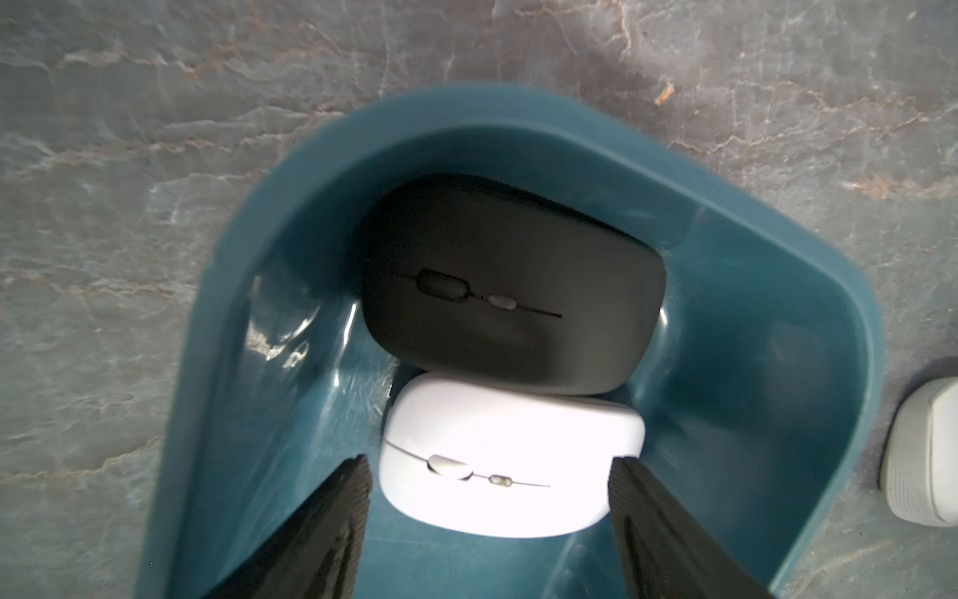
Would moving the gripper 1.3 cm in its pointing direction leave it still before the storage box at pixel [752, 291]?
Yes

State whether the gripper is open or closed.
Open

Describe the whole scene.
A blue-green plastic bin sits on a grey, marble-like surface with pale and brownish veins. Inside it, a black computer mouse and a white one lie side by side, with two dark gripper fingers reaching in around the white one. Part of another white object is visible outside the bin at the right edge.

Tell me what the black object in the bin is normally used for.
Controlling a computer's cursor

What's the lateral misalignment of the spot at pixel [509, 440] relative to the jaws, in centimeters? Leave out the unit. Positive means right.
+0.9

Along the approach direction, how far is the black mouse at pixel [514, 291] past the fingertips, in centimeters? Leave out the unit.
3.2

